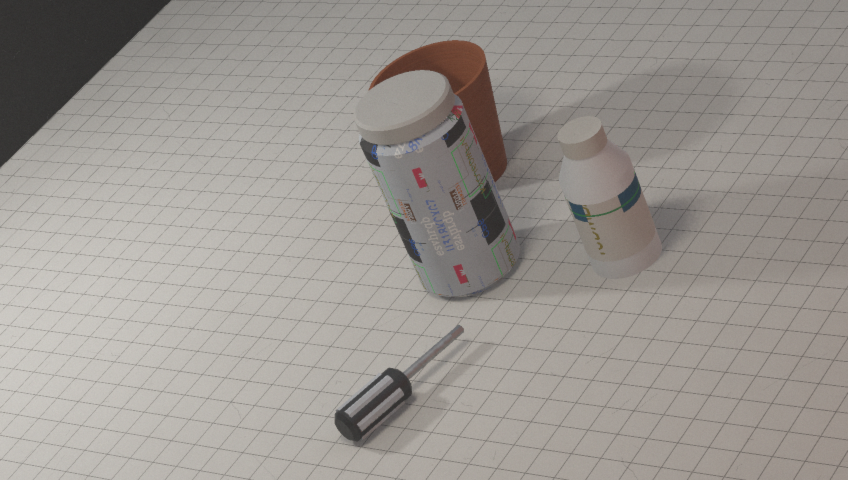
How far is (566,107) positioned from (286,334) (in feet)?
0.934

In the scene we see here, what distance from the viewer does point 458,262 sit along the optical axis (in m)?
1.643

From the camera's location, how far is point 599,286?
1621 mm

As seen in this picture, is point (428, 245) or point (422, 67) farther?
point (422, 67)

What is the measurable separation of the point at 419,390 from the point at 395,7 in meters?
0.534

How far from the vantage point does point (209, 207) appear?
1885 millimetres

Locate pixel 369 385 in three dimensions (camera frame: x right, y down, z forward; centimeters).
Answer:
(-3.5, 9.4, 158.0)

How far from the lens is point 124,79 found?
2.112 m

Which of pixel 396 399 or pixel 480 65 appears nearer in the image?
pixel 396 399

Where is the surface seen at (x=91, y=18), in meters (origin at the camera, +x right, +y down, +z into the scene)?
(-0.290, -0.193, 2.131)

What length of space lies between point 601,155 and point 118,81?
25.98 inches

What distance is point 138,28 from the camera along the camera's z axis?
2178 millimetres

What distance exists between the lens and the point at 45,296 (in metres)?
1.863

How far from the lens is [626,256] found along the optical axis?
1609 mm

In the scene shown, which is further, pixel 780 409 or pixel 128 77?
pixel 128 77

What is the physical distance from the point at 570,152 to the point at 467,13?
0.436 m

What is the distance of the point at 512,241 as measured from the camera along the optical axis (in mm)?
1665

